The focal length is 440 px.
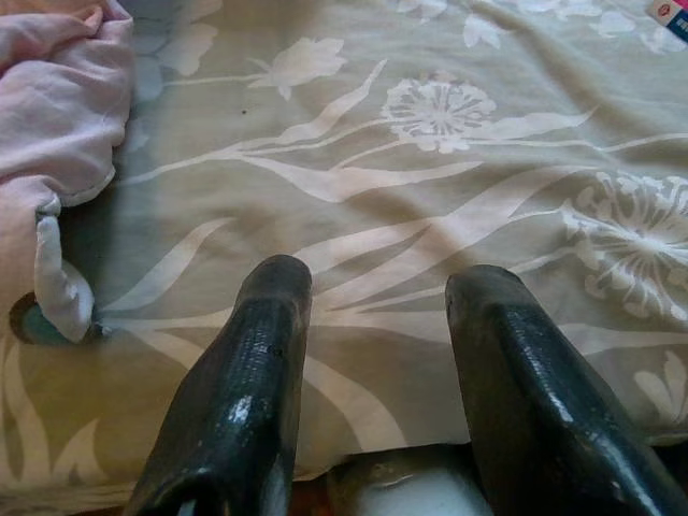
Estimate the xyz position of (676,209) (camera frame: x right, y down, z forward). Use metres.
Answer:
(0.157, -0.023, 0.201)

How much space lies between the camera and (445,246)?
18.9 centimetres

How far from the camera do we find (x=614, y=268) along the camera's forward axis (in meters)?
0.189

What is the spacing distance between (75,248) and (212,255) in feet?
0.180

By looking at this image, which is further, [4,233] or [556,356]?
[4,233]

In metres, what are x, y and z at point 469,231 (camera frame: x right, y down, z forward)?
(0.056, -0.012, 0.192)

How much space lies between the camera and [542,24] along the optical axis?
0.847ft

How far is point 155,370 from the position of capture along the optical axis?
0.576 ft

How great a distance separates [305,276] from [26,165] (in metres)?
0.104

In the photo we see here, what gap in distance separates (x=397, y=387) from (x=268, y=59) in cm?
18.4

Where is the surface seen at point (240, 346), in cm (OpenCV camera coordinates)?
(-1.5, 1.3, 6.4)

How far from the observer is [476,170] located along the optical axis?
0.677ft

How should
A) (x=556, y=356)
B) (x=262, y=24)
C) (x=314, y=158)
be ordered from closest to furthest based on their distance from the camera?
(x=556, y=356)
(x=314, y=158)
(x=262, y=24)

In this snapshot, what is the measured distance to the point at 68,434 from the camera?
0.175m

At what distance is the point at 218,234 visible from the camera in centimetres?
18.9

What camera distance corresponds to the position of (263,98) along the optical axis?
0.224m

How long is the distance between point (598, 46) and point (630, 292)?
6.09 inches

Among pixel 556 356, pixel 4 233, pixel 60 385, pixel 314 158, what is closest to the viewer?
pixel 556 356

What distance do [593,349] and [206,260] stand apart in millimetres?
170

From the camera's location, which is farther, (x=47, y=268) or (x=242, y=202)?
(x=242, y=202)

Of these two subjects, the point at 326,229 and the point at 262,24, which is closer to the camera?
the point at 326,229

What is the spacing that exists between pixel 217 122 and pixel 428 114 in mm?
107

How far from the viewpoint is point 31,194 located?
0.138 meters
